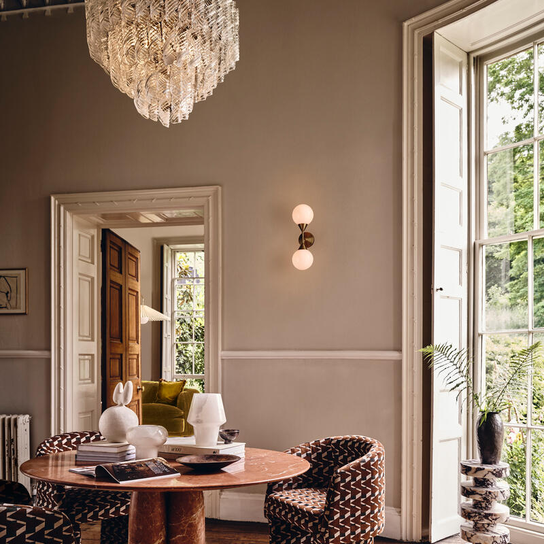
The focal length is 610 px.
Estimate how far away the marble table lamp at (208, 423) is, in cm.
271.9
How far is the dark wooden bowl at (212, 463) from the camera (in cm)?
247.3
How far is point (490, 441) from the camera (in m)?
3.26
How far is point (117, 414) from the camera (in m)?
2.70
